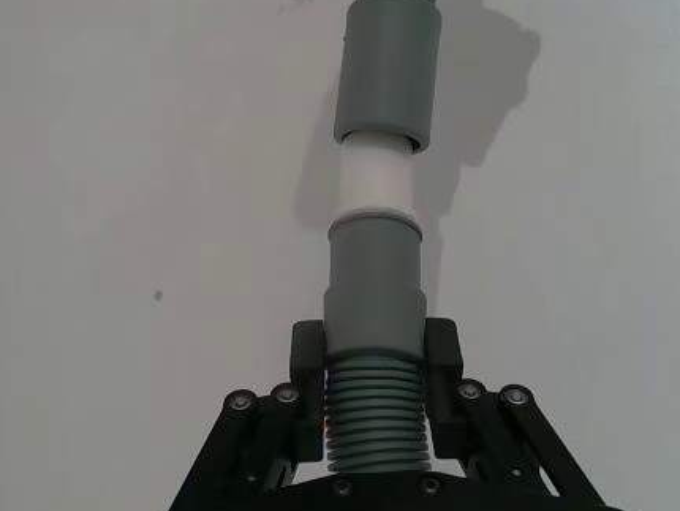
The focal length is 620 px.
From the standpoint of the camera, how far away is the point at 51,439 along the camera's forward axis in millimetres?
303

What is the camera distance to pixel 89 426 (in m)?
0.297

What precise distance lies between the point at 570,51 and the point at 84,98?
0.886ft

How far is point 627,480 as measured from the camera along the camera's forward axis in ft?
0.627

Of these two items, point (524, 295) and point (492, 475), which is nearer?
point (492, 475)

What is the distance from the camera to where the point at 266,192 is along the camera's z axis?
298mm

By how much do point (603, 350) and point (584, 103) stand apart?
0.093 metres

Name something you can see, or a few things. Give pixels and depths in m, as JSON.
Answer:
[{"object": "open cuff", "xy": [392, 65], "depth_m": 0.166}]

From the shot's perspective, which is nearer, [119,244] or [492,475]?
[492,475]

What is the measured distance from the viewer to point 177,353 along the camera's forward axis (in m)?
0.291

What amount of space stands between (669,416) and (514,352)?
0.053m

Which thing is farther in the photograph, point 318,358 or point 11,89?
point 11,89

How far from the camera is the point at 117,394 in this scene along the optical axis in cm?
29.6

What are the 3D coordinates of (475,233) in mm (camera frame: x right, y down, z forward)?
(53, -8, 241)

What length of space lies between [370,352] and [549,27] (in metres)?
0.170

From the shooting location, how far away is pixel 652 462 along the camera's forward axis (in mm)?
189

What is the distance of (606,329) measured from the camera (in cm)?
20.7

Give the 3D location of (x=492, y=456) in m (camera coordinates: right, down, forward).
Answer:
(0.031, 0.041, 0.125)
